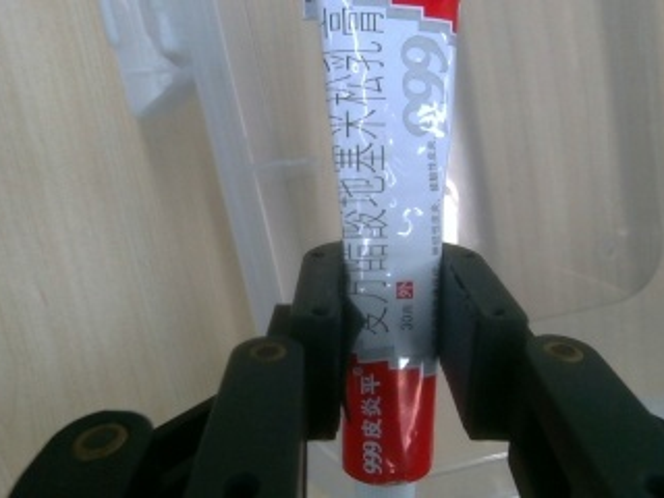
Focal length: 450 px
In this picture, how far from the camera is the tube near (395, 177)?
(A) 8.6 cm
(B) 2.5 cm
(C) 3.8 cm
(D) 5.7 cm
(A) 8.6 cm
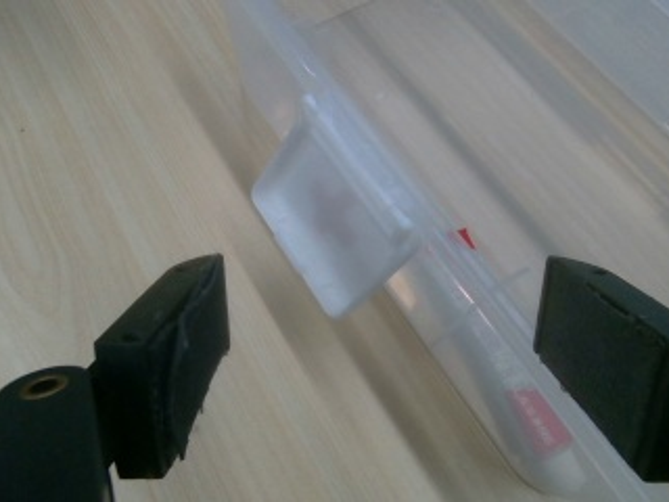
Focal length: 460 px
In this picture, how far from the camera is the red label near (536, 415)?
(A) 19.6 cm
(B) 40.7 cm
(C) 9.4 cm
(A) 19.6 cm
